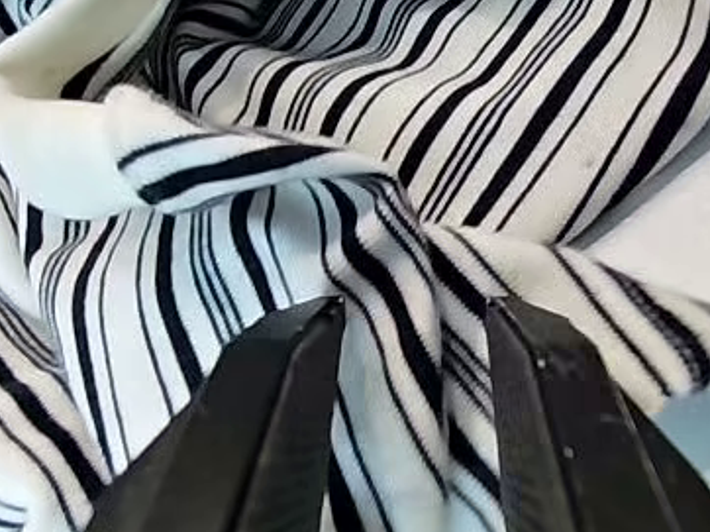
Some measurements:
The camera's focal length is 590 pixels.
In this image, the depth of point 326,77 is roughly 16.1 centimetres.
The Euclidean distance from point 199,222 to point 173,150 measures 1.9 centimetres.
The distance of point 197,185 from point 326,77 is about 6.2 centimetres.
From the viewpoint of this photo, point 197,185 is 11.4 centimetres away.
